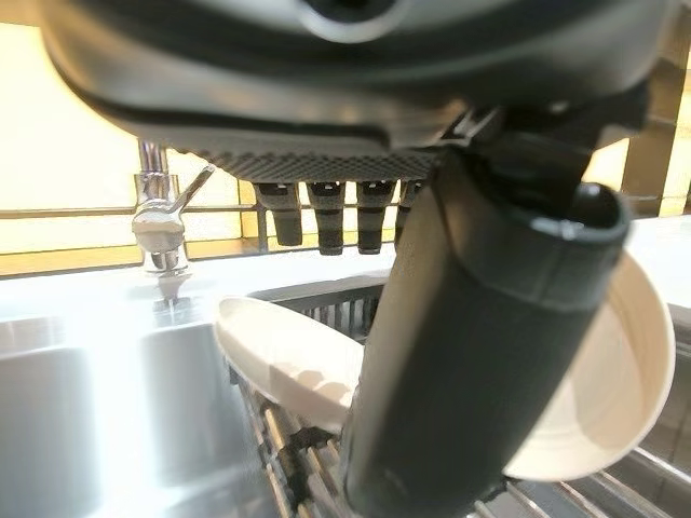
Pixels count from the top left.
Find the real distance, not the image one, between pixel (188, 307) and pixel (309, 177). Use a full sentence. Between pixel (188, 307) and pixel (309, 177), the distance is 12.5 in.
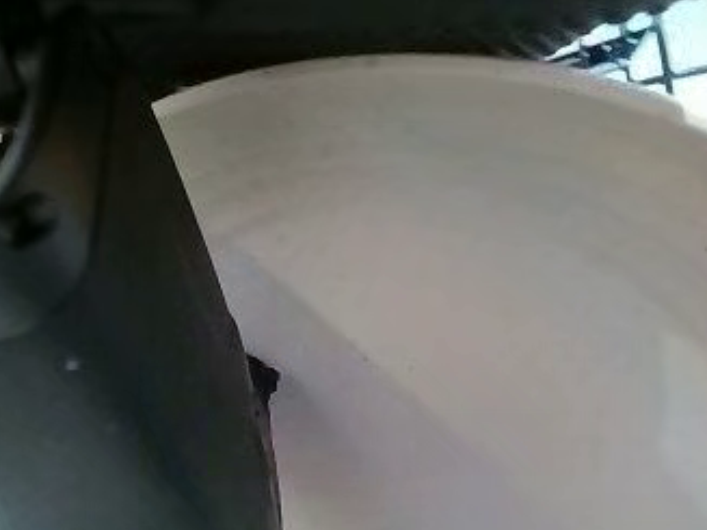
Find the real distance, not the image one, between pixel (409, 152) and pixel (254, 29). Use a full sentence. Between pixel (409, 152) and pixel (254, 29), the distance is 1.7 in.
